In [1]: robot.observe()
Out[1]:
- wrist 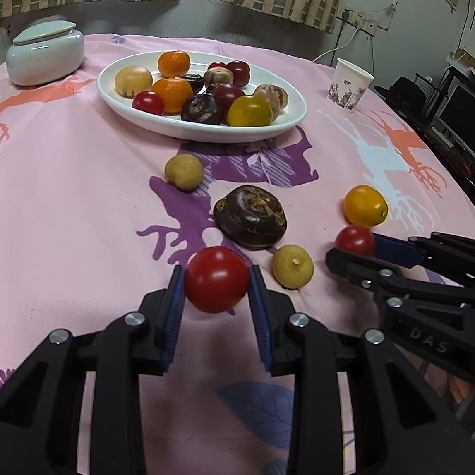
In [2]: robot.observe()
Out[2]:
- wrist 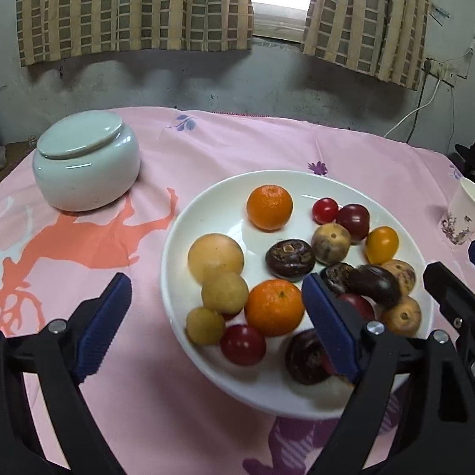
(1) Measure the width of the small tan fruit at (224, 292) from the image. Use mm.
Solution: 31
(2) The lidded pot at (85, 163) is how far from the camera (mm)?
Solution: 233
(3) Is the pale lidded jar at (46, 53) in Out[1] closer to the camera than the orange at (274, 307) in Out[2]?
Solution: No
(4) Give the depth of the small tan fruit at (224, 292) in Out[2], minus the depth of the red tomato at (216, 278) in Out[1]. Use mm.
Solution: 43
